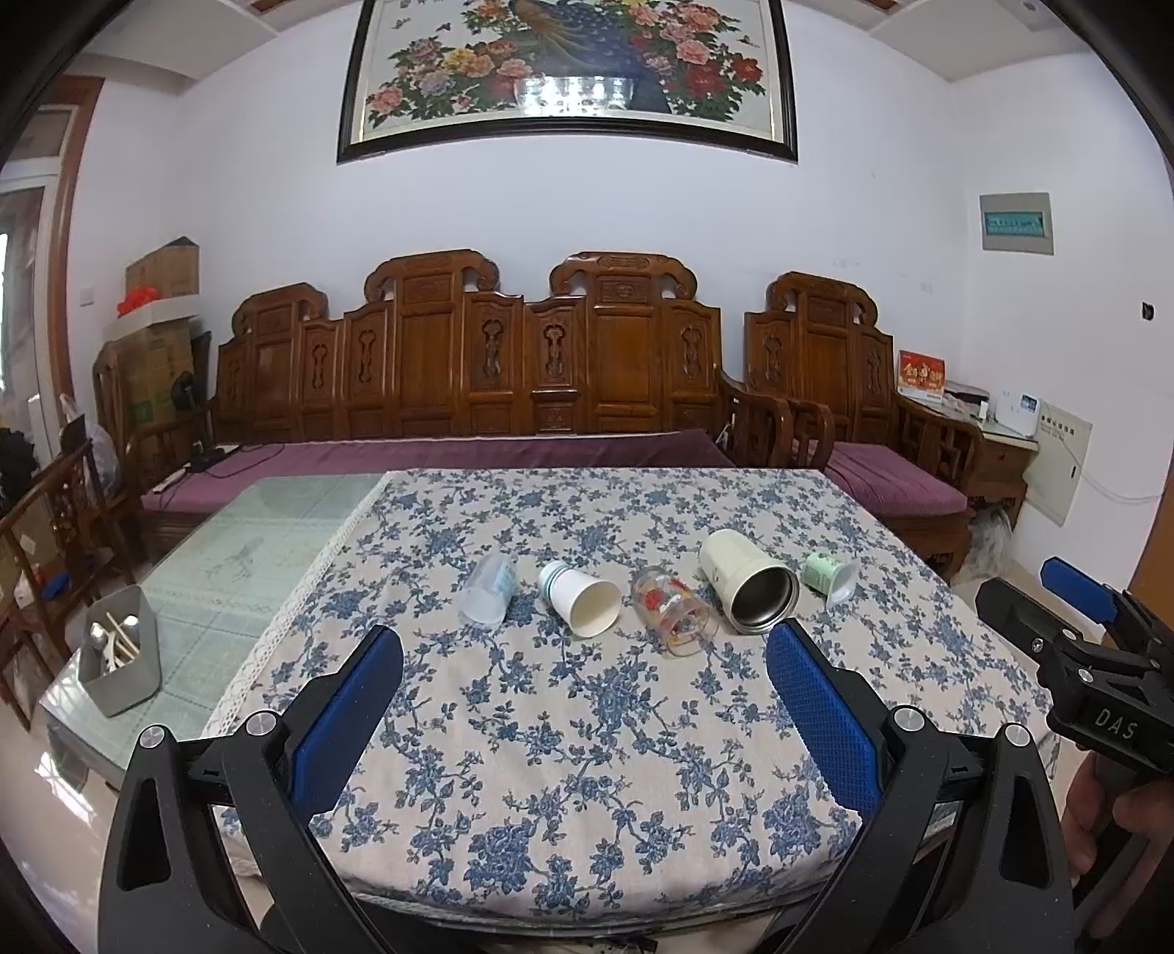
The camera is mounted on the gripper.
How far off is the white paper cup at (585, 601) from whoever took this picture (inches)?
18.9 in.
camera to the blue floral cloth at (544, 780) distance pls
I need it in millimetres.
322 mm.
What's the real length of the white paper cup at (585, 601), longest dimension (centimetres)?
9.9 cm.
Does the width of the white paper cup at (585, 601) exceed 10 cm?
Nope.
